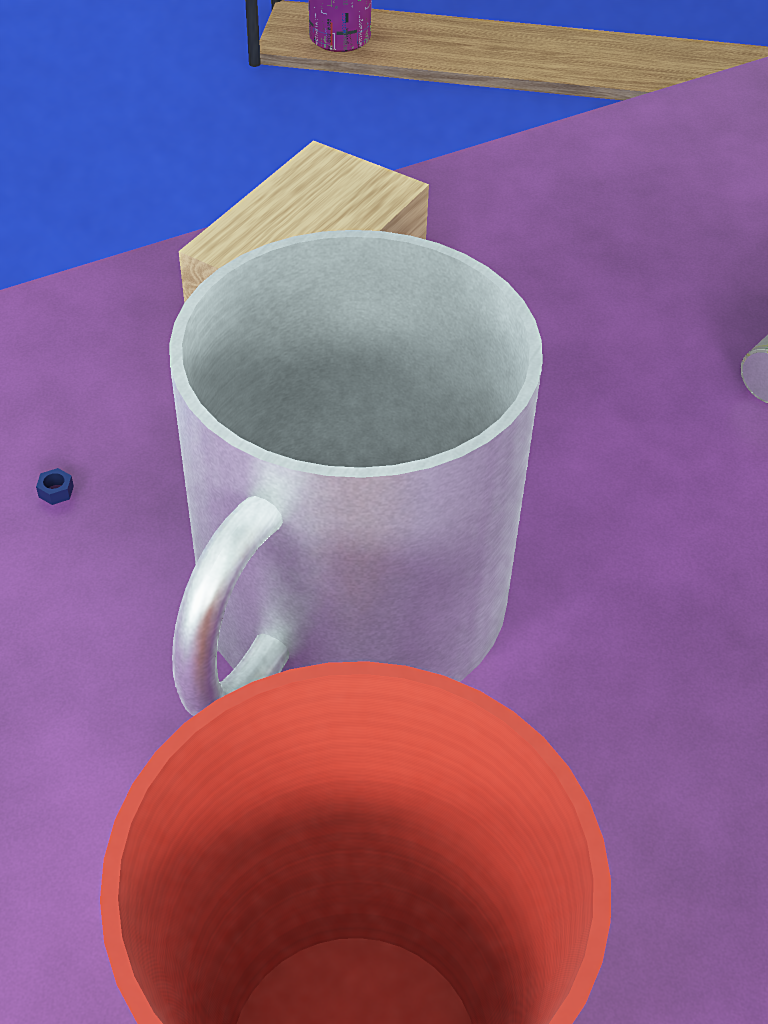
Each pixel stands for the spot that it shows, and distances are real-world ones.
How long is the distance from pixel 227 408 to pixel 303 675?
0.420 ft

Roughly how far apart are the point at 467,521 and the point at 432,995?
0.356 ft

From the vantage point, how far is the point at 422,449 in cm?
39.9

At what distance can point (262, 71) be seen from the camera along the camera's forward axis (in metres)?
1.89

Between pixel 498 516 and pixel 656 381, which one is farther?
pixel 656 381

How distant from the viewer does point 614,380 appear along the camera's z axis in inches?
17.74

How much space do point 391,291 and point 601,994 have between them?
18.4 centimetres

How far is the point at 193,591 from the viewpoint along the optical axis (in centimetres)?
29.1

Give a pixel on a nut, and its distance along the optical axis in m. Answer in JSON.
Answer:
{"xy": [52, 480], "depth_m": 0.411}

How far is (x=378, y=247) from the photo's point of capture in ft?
1.15

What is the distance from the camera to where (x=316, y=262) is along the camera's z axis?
35.2cm

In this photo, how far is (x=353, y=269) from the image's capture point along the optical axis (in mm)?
356

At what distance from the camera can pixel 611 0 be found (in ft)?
6.74

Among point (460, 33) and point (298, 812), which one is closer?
point (298, 812)

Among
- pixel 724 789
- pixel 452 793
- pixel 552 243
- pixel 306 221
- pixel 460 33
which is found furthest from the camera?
pixel 460 33

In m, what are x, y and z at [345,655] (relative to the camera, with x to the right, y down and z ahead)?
(-0.010, 0.036, 0.340)

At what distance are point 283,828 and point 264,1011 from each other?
5.1 centimetres

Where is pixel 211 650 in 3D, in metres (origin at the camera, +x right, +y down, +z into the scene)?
(-0.038, 0.031, 0.296)
